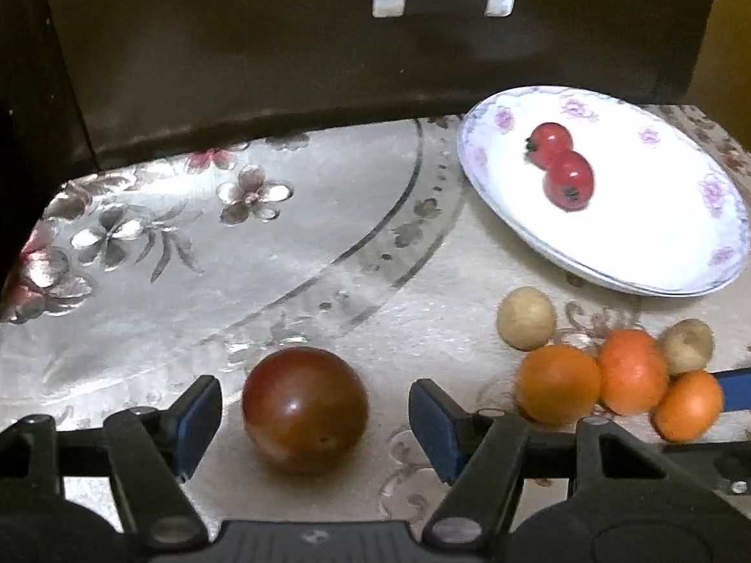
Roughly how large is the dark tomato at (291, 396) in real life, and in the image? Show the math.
True span ~ 4.1 cm
Edge pixels: (258, 363), (348, 453)
Apparent span = sqrt((348 - 258)**2 + (453 - 363)**2) = 127 px
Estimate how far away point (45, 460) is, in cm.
7.1
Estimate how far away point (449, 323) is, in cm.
20.4
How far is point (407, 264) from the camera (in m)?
0.228
